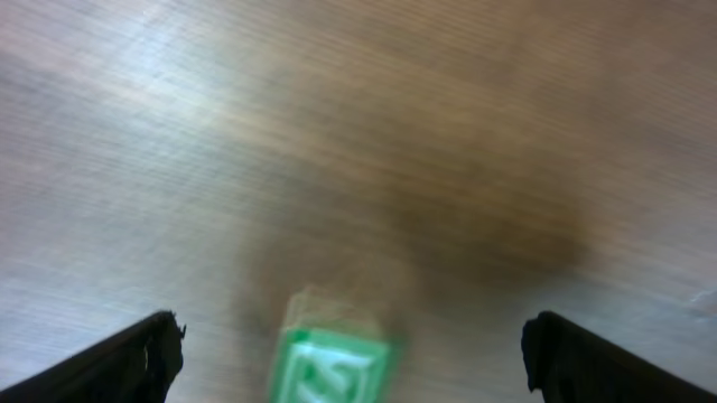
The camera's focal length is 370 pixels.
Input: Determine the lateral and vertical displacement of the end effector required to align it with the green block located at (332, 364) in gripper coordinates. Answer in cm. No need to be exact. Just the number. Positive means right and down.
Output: -1, 4
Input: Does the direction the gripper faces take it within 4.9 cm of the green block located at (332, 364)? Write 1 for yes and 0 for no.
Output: 1
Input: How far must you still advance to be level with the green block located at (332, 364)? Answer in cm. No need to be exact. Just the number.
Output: 2
